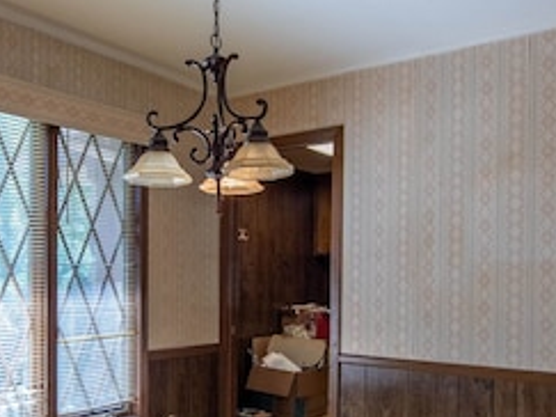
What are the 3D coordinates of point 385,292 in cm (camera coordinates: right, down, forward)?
(60, 50, 394)

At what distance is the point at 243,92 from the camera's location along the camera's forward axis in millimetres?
4680

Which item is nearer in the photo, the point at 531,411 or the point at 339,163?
the point at 531,411

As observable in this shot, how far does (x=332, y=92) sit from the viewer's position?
4271 mm

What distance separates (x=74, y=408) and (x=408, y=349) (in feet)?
6.20

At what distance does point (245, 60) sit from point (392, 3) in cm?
104

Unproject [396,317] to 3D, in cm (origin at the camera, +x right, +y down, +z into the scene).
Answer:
(65, 63, 389)

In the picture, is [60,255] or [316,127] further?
[316,127]

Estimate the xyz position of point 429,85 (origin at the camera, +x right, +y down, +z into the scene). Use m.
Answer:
(0.80, -0.65, 3.94)

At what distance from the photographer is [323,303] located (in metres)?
7.68

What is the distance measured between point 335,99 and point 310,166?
8.67 feet

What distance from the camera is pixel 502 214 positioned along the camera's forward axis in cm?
367

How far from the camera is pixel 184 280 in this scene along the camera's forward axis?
13.6 feet

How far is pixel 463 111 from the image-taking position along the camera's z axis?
3.83 m

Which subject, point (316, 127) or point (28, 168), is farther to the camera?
point (316, 127)

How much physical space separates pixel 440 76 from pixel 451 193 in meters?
0.64

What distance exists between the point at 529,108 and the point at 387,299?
4.00 feet

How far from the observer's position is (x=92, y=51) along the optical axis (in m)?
3.64

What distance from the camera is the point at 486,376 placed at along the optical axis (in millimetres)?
3602

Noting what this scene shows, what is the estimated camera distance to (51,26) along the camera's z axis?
10.9 feet

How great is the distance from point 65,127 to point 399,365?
2.25 metres
